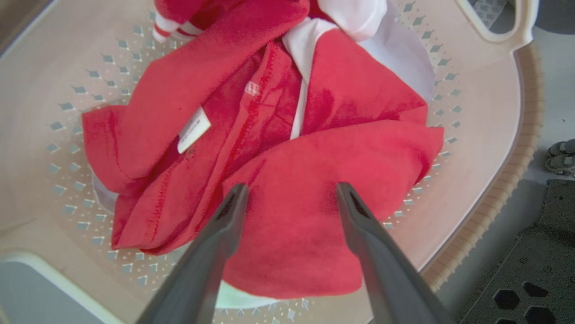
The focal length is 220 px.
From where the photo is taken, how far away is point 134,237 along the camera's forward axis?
139mm

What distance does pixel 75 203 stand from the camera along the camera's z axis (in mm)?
150

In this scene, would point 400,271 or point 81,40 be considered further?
point 81,40

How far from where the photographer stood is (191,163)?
0.463 ft

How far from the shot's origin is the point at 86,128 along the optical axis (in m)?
0.146

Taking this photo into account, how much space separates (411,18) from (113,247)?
27.4 cm

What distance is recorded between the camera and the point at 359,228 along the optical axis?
8.0cm

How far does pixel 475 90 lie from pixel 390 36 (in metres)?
0.076

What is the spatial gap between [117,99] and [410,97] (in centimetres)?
22.0

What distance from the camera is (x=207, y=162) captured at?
14.0cm

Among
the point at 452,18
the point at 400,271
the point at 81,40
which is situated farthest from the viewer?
the point at 452,18

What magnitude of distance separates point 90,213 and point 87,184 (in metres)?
0.021

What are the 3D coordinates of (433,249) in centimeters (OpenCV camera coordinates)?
(8.5, 4.5, 12.6)

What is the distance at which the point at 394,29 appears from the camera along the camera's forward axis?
0.563 feet

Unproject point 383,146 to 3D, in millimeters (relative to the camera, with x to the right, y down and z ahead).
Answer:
(55, -15, 125)

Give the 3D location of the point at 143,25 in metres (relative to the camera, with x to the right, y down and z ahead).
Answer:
(-0.099, -0.100, 0.145)

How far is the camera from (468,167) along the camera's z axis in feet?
0.471

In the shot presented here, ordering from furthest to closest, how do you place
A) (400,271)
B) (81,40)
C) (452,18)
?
(452,18) > (81,40) > (400,271)

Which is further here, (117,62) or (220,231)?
(117,62)

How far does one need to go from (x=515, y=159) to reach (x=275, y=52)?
156 mm

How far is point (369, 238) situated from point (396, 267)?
0.042 feet

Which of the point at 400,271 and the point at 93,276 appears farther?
the point at 93,276

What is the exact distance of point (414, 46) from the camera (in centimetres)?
17.3
